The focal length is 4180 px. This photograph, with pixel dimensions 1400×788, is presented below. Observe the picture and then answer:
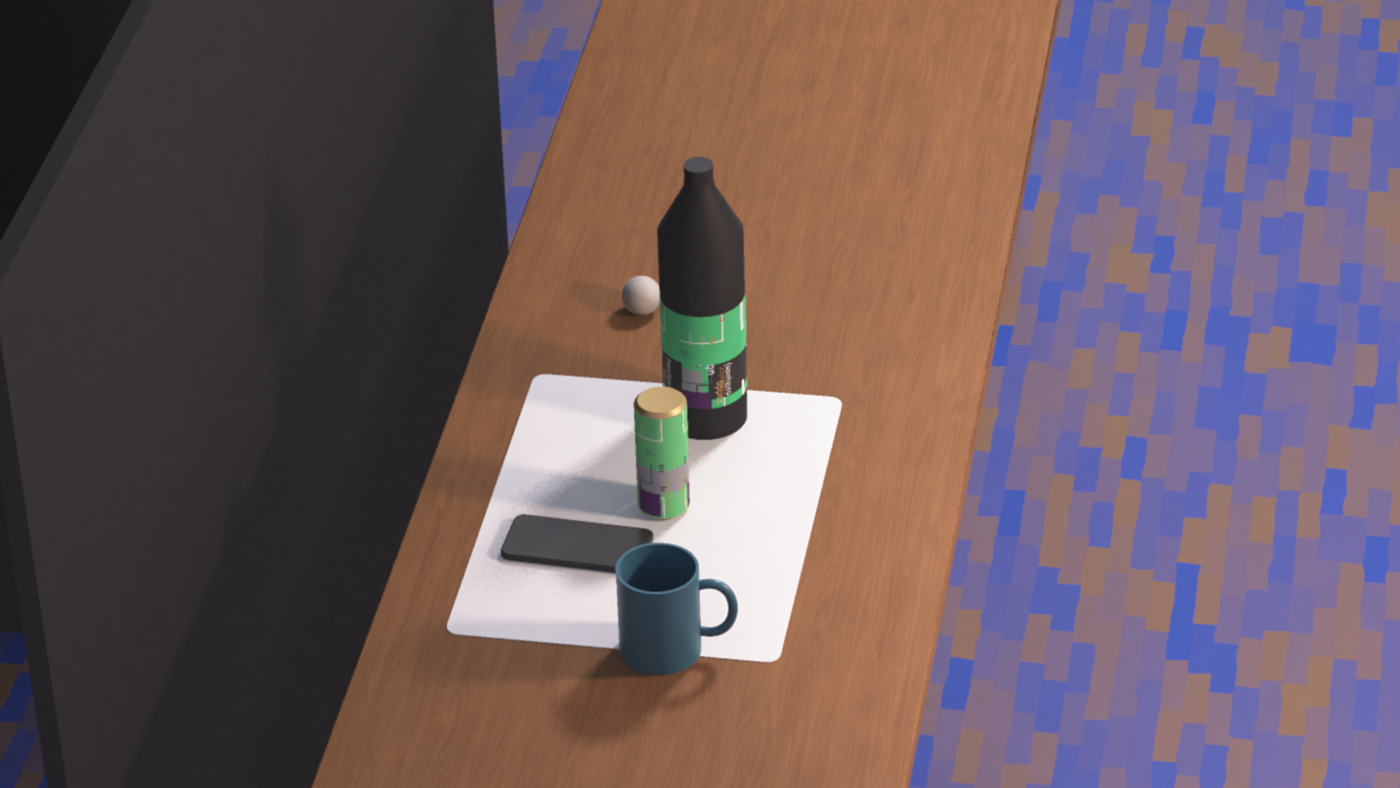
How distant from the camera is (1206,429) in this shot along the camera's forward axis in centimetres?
563.7

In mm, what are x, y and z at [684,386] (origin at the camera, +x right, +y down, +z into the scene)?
(-16, -8, 4313)

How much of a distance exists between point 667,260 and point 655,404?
160 mm

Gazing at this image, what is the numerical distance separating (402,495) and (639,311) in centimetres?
80.3

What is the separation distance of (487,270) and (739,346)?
1.381 meters

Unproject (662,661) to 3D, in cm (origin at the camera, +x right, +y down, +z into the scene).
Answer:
(-3.6, 25.8, 402.7)

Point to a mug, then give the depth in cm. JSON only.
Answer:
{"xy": [664, 608], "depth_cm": 398.9}

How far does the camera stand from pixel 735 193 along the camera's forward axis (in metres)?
4.731

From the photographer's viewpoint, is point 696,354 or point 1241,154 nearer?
point 696,354

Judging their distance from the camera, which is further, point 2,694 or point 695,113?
point 2,694

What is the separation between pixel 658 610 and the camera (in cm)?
399.0

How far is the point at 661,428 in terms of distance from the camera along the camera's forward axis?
13.667 ft

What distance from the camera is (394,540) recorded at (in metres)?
5.204

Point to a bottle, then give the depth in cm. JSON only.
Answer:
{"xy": [704, 304], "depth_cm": 424.8}

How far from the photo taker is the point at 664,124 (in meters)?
4.855

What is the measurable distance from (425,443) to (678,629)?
4.521ft

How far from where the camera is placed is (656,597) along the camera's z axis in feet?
13.061

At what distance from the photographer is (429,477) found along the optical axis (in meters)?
4.308

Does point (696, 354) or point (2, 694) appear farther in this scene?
point (2, 694)
